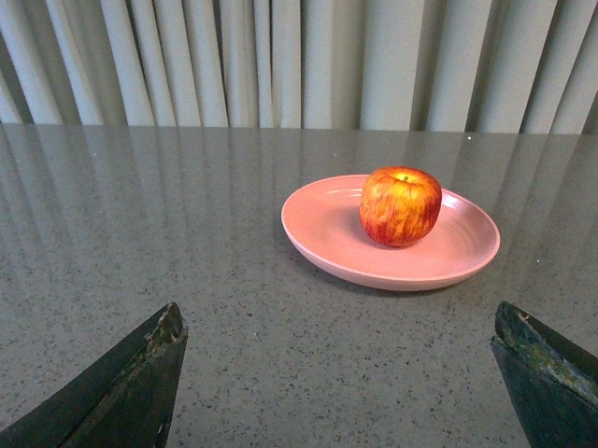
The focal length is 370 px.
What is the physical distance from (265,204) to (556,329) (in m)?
0.290

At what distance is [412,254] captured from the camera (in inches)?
13.00

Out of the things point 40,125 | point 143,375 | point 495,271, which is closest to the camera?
point 143,375

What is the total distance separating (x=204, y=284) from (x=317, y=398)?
0.438 feet

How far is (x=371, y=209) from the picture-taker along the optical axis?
31.5cm

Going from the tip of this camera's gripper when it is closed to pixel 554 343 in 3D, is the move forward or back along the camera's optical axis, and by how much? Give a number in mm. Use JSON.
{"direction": "back", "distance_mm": 22}

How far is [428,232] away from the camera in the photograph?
0.324 meters

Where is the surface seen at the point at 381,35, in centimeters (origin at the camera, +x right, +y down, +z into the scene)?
(14.3, -33.5, 63.7)

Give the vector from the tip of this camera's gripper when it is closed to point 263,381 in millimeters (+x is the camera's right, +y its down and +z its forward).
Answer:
(-29, 68, 116)

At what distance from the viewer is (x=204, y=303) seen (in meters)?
0.276

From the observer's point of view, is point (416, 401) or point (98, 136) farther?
point (98, 136)

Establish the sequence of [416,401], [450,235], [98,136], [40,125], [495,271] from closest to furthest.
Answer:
[416,401] < [495,271] < [450,235] < [98,136] < [40,125]

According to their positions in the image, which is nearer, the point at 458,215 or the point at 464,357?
the point at 464,357

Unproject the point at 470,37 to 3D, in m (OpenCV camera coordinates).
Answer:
(0.292, -0.326, 0.628)

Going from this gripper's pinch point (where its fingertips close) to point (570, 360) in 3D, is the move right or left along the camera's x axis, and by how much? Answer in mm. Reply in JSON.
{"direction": "right", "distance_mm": 46}

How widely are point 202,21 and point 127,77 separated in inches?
6.77

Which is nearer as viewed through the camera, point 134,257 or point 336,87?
point 134,257

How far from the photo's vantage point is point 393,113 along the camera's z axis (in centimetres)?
70.0

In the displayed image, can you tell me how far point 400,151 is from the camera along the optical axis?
61.1cm

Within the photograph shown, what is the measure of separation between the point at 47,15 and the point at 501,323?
825 mm

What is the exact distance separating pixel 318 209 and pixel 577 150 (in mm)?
532

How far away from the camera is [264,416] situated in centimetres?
19.9

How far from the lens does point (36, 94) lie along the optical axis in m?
0.679

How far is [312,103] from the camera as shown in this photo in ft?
2.272

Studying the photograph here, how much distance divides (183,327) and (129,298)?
0.685 feet

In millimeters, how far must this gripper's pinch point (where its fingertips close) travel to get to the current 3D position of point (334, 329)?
162

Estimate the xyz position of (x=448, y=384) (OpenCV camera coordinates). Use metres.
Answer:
(0.088, 0.091, 0.218)
